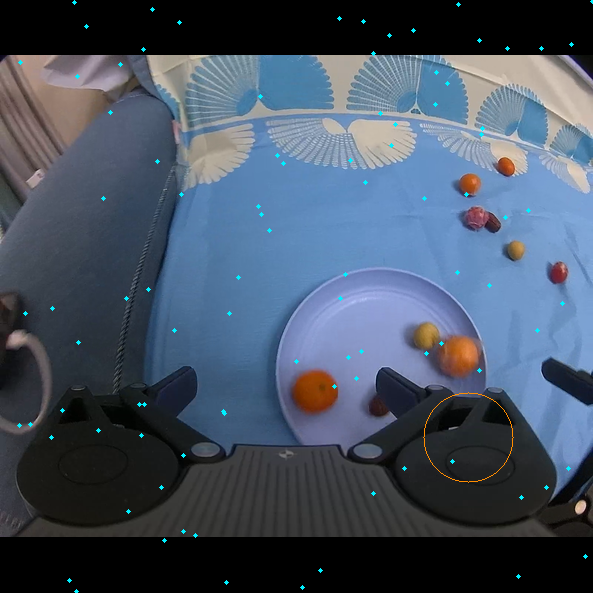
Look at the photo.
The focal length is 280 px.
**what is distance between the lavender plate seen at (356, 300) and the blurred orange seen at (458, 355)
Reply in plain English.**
About 0.115 metres apart.

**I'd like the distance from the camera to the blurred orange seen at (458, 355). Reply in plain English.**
0.206 metres.

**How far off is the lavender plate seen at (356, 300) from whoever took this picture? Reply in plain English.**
Somewhere near 0.268 metres.

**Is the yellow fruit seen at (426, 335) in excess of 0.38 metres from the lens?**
No

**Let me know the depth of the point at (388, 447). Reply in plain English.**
About 0.061 metres.

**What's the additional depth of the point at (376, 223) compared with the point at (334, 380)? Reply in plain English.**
About 0.089 metres further away.

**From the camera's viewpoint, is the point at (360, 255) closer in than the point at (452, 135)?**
Yes

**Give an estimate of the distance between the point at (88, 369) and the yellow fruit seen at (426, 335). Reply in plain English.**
Estimated: 0.300 metres.

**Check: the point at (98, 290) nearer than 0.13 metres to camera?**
No

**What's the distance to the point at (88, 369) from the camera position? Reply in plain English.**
Roughly 0.182 metres from the viewpoint.

